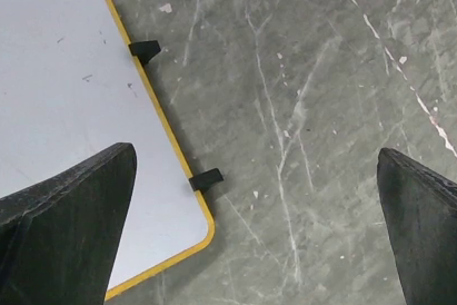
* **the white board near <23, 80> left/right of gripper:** Left
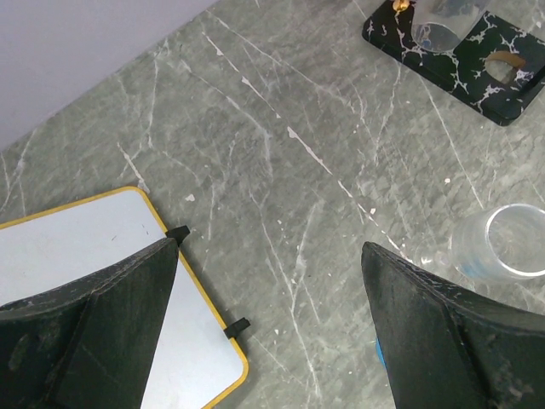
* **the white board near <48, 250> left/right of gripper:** Left
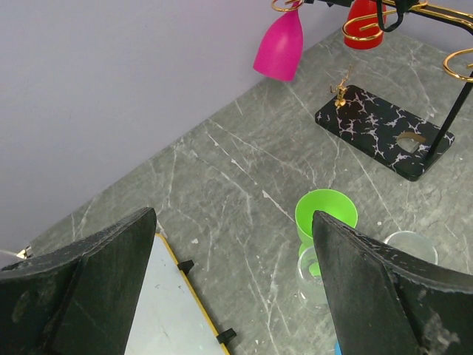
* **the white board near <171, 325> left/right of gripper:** Left
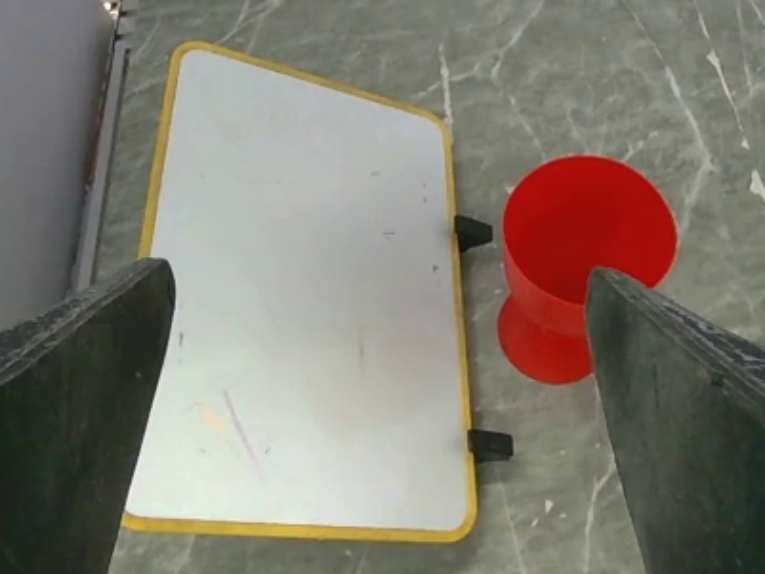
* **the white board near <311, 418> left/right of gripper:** Left
